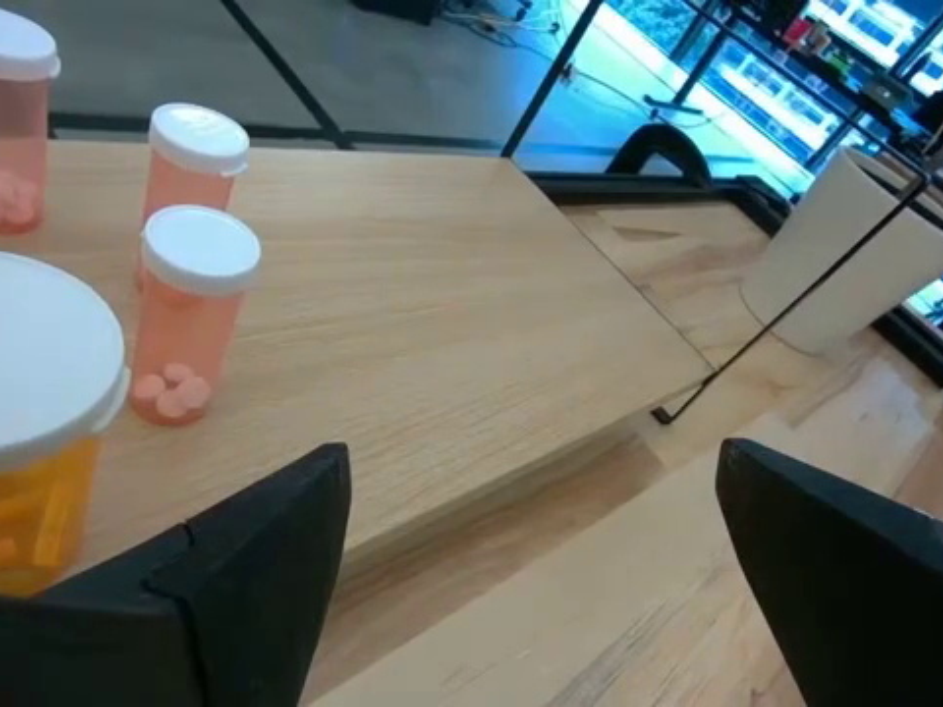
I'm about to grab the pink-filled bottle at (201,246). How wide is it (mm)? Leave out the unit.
23
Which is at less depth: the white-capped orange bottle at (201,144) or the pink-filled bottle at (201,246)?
pink-filled bottle
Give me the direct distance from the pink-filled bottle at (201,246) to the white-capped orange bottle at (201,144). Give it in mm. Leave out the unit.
43
